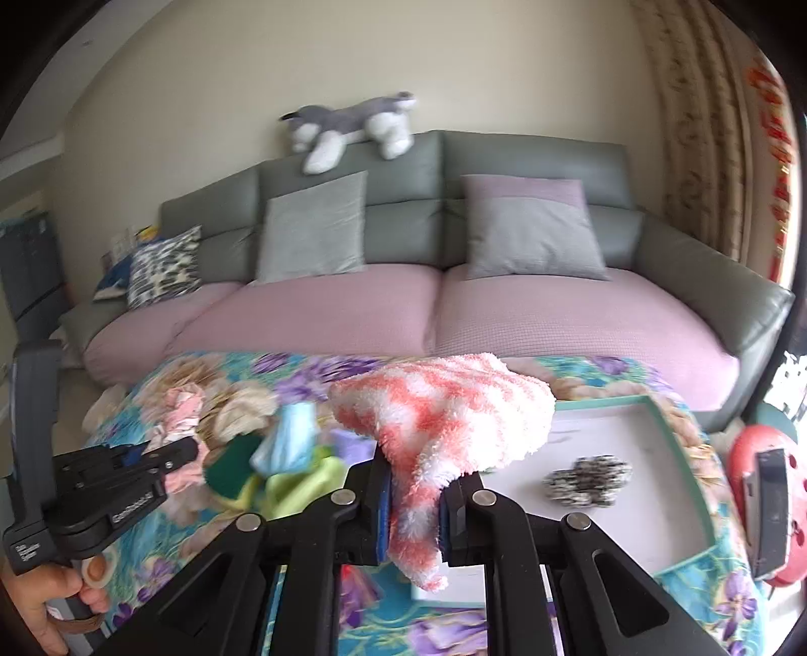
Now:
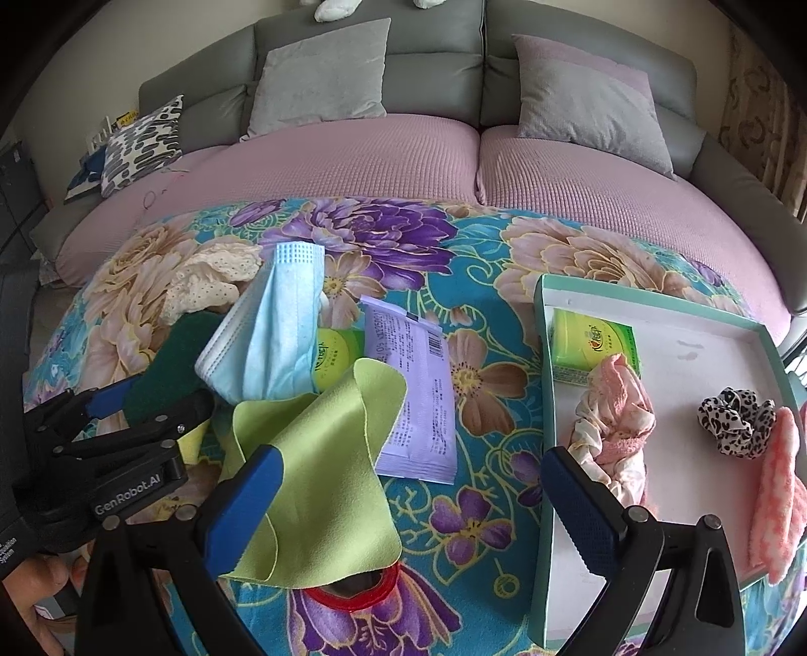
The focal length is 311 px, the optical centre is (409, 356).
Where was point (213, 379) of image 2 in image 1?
[258, 466]
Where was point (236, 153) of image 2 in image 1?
[249, 299]
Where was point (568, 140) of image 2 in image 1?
[508, 273]
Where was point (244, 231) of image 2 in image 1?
[263, 378]
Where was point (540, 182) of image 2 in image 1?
[474, 326]
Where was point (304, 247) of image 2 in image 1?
[303, 405]
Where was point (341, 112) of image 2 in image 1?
[329, 268]
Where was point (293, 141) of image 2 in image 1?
[293, 296]
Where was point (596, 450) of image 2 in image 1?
hidden
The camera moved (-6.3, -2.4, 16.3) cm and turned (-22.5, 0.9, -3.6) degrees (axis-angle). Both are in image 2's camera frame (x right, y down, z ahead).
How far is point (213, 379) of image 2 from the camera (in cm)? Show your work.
Same point in image 1: (258, 466)
Lens distortion: too large to triangulate
Depth ≈ 14.5 cm
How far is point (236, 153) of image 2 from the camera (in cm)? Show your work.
Same point in image 1: (249, 299)
Lens distortion: too large to triangulate
Depth ≈ 52.7 cm
